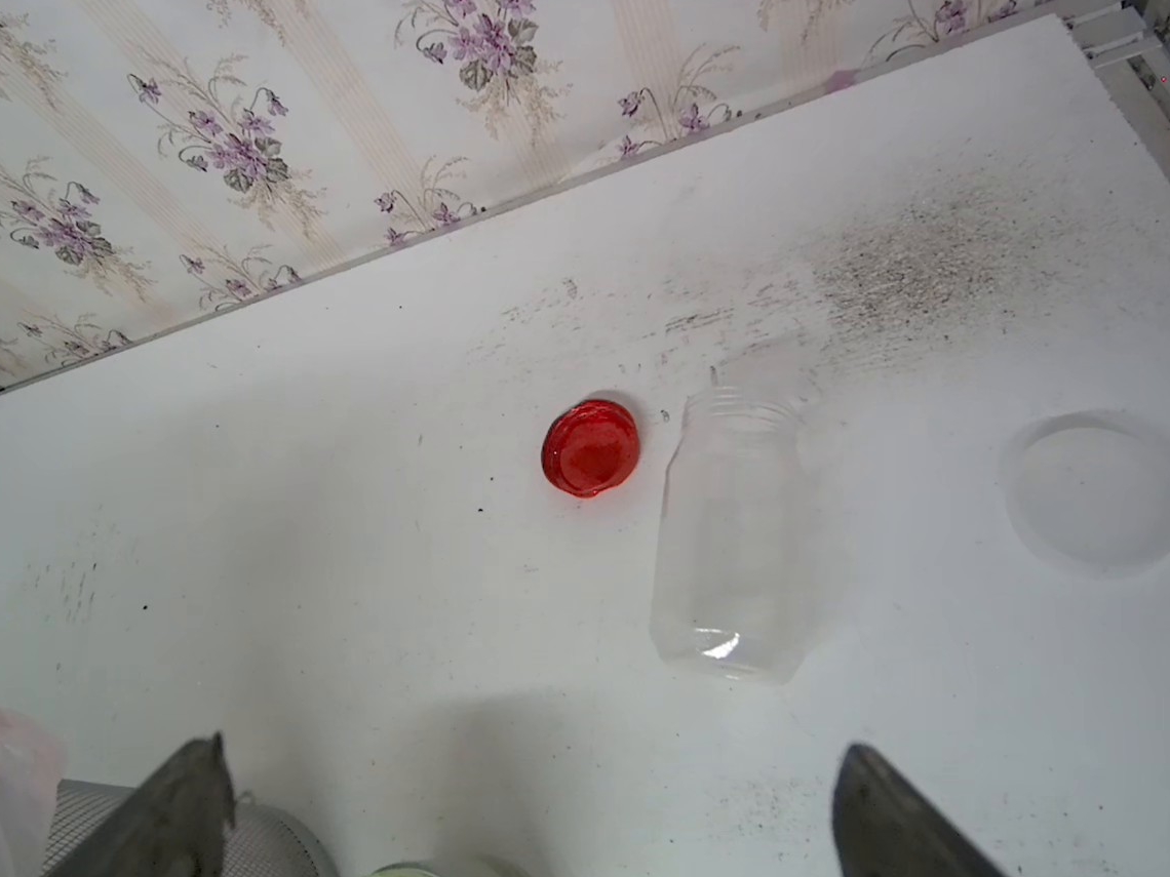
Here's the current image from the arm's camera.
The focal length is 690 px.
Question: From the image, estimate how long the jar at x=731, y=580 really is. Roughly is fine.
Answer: Roughly 0.16 m

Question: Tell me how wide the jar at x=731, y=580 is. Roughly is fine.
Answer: Roughly 0.08 m

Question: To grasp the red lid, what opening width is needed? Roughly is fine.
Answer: Roughly 0.07 m

